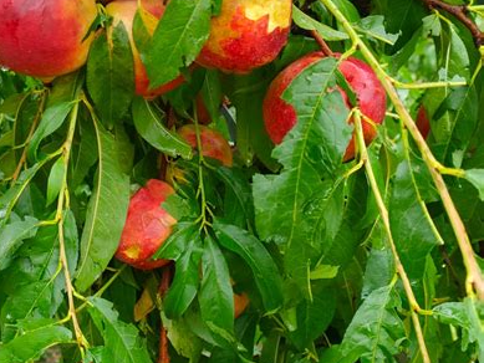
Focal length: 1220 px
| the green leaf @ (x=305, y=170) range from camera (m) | 0.631 |
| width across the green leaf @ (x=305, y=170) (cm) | 4.3 |
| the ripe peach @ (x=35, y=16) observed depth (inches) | 27.9 |
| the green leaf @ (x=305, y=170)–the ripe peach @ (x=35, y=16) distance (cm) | 19.0 |
